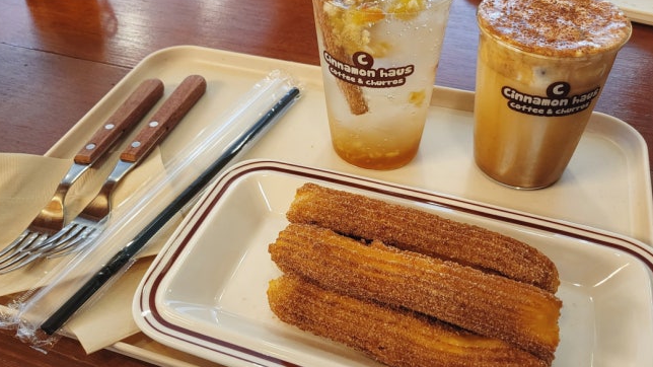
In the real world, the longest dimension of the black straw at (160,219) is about 199 millimeters.
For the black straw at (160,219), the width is 6 millimeters.
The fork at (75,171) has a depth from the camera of 488 millimeters.
